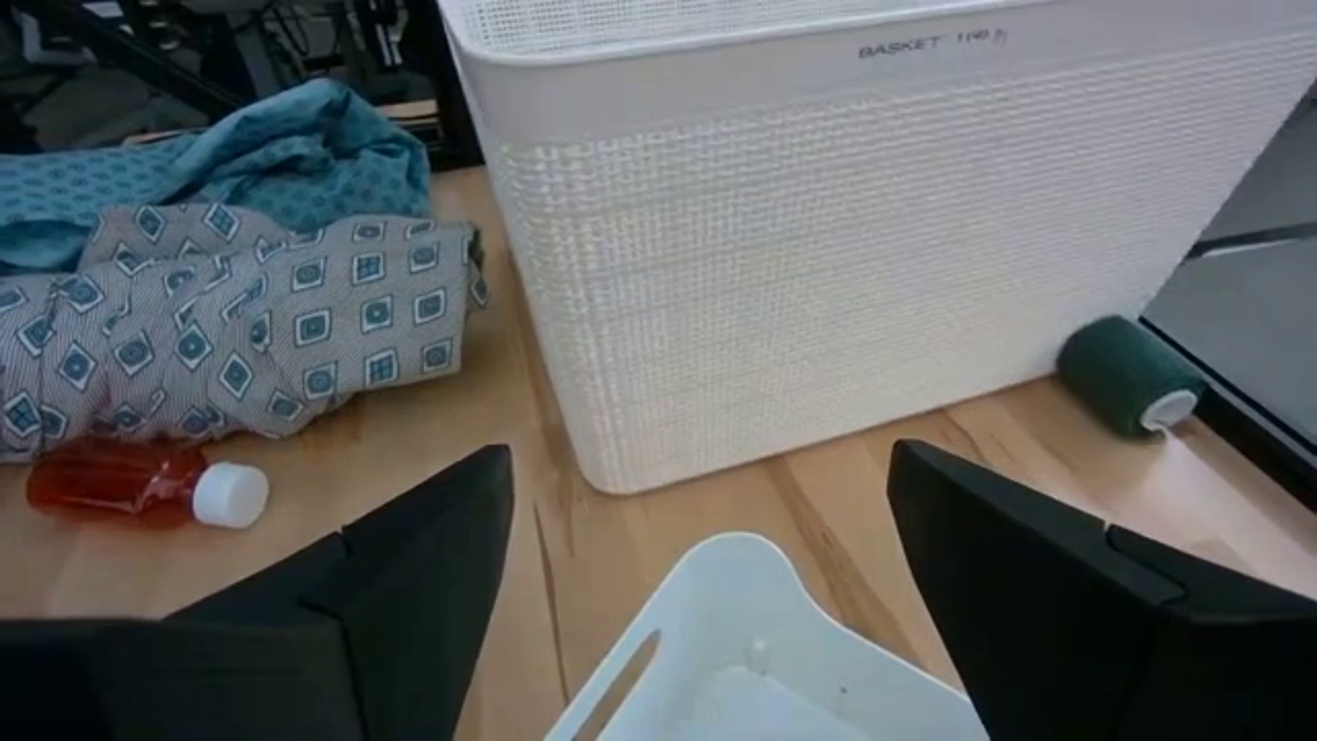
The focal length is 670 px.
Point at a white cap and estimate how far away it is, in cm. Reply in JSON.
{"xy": [231, 495], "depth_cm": 31.6}
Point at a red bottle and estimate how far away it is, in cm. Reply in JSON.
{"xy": [153, 484], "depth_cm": 32.2}
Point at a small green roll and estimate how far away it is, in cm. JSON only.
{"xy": [1136, 383], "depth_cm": 33.7}
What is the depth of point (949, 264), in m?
0.281
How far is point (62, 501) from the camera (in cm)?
32.2
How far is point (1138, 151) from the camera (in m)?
0.265
